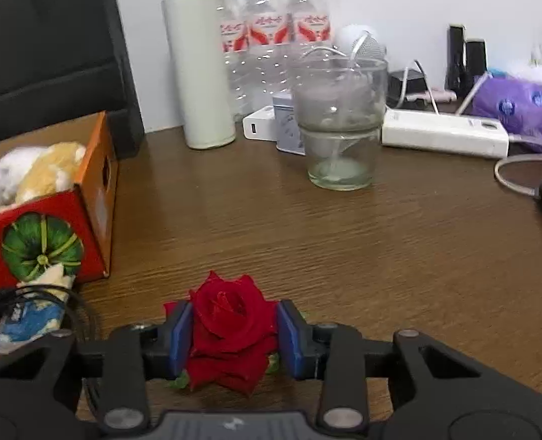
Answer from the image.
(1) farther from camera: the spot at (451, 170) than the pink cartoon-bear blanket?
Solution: Not in frame
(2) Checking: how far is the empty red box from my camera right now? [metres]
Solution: Can't see any empty red box
(3) From the viewpoint of this shot, is the red rose under 0.19 meters away?
Solution: Yes
